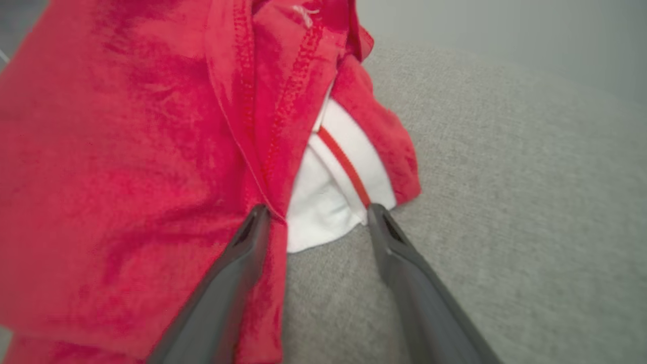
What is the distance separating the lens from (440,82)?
161 mm

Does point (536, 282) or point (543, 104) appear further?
point (543, 104)

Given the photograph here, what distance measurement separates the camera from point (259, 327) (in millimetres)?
77

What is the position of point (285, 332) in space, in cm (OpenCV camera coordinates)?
(-1.1, 4.3, 7.6)

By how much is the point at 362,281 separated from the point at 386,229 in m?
0.020

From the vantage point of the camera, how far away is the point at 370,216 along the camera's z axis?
9.5 centimetres

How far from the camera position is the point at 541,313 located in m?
0.075

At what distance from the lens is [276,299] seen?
0.265 ft

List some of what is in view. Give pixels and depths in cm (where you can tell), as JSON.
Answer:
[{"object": "garment", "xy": [126, 151]}, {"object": "white cuff", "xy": [328, 202], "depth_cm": 9.9}]

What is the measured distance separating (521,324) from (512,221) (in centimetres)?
3.9

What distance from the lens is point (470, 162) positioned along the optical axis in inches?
4.50

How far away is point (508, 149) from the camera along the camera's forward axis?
0.120 m

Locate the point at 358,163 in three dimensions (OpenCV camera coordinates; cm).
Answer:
(1.4, -1.1, 9.5)

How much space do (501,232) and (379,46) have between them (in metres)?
0.174

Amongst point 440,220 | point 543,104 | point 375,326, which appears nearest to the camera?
point 375,326

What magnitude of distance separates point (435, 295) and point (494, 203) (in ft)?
0.198

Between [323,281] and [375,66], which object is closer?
[323,281]

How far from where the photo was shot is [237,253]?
0.076 m
